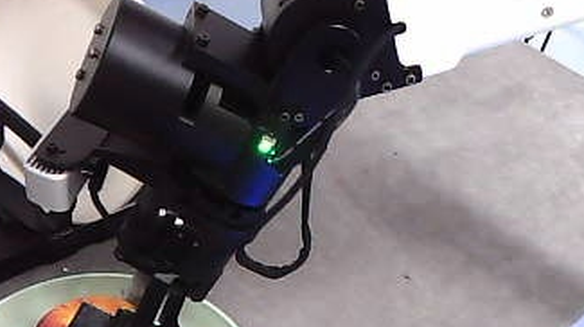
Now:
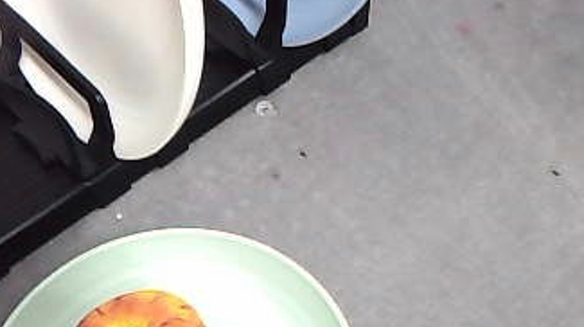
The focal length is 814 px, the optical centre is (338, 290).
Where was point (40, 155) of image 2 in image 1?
[2, 220]
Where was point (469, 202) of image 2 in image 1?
[344, 288]
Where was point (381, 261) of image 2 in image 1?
[276, 320]
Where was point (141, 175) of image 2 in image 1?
[85, 245]
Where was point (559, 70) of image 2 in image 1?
[409, 214]
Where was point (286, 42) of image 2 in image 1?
hidden
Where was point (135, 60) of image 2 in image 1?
hidden
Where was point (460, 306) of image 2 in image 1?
out of view
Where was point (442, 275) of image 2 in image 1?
out of view
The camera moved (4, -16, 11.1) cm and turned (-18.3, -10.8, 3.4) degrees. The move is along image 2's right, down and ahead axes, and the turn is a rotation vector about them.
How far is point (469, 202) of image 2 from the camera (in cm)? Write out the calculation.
Match in image 1: (344, 288)
Lens distortion: small
Corrected for the turn = (344, 288) rotated by (18.3, 10.8, -3.4) degrees = (497, 10)
Disparity in y = 10 − 202 = -192 px
Pixels from centre = 10 − 290 = -280 px
Depth = (focal length × move down − pixels from centre × move ahead) ÷ disparity = (814 × (-16) − (-280) × 11.1) ÷ (-192) = (-13024 − (-3108)) ÷ (-192) = -9916 ÷ (-192) = 51.6 cm
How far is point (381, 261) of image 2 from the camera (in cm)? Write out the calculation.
Match in image 1: (276, 320)
Lens distortion: small
Corrected for the turn = (276, 320) rotated by (18.3, 10.8, -3.4) degrees = (426, 52)
Disparity in y = 52 − 261 = -209 px
Pixels from centre = 52 − 290 = -238 px
Depth = (focal length × move down − pixels from centre × move ahead) ÷ disparity = (814 × (-16) − (-238) × 11.1) ÷ (-209) = (-13024 − (-2641.8)) ÷ (-209) = -10382.2 ÷ (-209) = 49.7 cm
